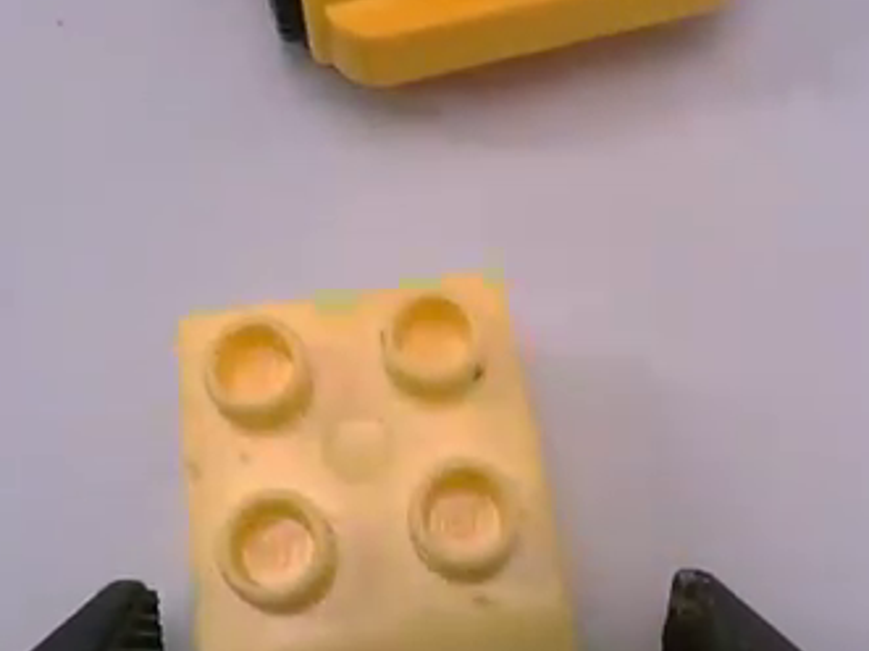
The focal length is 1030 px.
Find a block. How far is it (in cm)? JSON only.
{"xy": [384, 612], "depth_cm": 8.5}
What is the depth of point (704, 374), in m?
0.115
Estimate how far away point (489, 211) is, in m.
0.125
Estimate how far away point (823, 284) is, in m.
0.120
